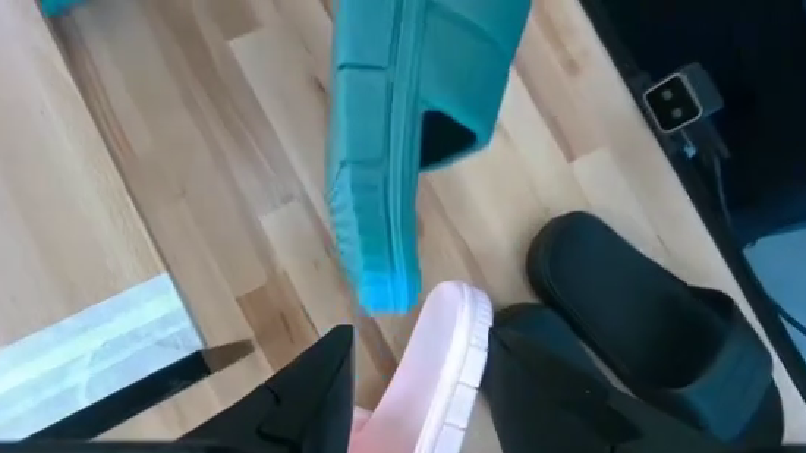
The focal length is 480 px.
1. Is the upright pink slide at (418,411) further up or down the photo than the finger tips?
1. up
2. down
2.
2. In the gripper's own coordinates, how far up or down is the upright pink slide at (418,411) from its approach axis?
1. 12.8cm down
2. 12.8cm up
1.
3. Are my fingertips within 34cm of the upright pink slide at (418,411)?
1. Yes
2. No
1.
